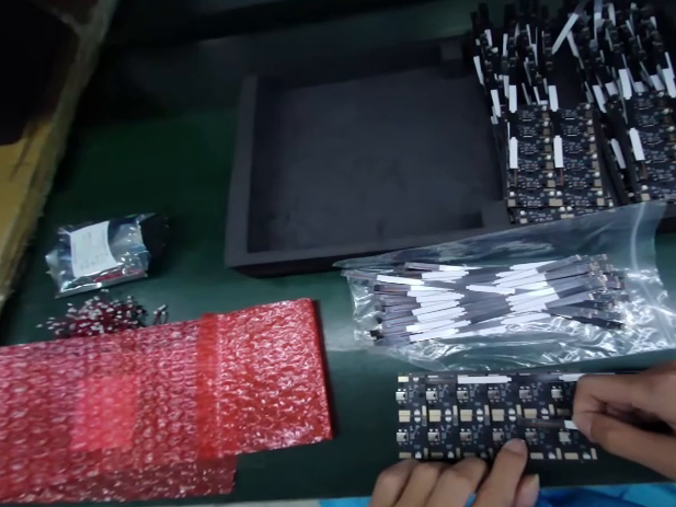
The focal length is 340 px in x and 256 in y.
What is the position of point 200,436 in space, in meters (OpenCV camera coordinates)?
(-0.101, 0.185, 0.278)

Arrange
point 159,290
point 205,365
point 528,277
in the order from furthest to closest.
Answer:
point 159,290 → point 205,365 → point 528,277

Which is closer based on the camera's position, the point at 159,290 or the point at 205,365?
the point at 205,365

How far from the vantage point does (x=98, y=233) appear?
0.384 m

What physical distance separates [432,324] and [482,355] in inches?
1.90

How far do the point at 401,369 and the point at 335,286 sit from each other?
11.0cm

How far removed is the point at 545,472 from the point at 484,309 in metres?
0.151

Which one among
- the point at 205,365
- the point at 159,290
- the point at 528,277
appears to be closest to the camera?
the point at 528,277

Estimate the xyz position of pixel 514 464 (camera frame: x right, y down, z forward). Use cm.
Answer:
(10.2, 16.8, 17.1)

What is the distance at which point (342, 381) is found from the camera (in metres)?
0.264

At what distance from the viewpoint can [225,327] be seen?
1.019 feet

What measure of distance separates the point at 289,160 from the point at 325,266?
0.527ft

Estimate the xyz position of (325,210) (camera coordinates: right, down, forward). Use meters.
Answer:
(-0.008, -0.050, 0.324)

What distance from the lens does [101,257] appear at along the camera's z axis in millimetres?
377

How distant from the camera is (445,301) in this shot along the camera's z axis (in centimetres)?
25.6

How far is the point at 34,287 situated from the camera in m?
0.432

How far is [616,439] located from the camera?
0.459 ft

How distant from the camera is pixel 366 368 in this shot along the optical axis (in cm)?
26.0

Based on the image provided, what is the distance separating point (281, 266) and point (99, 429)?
0.226 metres

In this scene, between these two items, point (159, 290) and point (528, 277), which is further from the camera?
point (159, 290)

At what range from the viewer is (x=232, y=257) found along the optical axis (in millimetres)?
298

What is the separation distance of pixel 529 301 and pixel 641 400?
11.1cm
